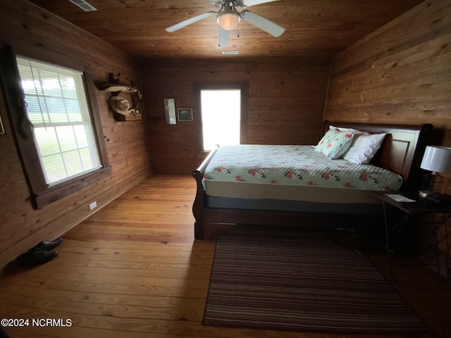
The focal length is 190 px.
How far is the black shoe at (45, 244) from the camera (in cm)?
184.3
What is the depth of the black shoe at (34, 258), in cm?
171.6
